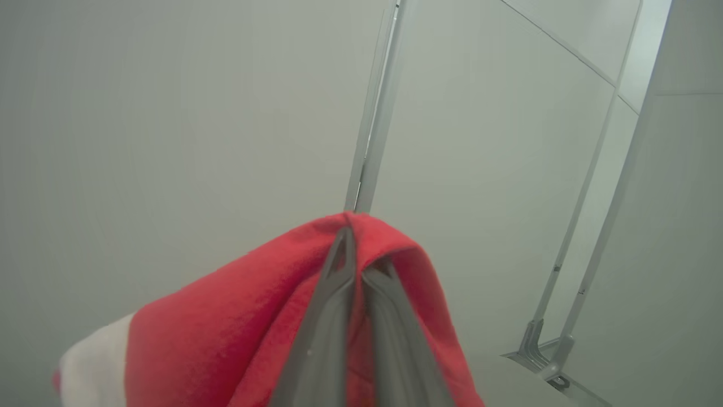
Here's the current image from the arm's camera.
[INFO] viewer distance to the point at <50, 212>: 40.0 cm
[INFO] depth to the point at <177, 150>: 46.7 cm
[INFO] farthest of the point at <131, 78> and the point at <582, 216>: The point at <582, 216>
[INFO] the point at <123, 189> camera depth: 44.3 cm
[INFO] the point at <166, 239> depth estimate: 49.1 cm
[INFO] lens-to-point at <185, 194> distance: 48.8 cm
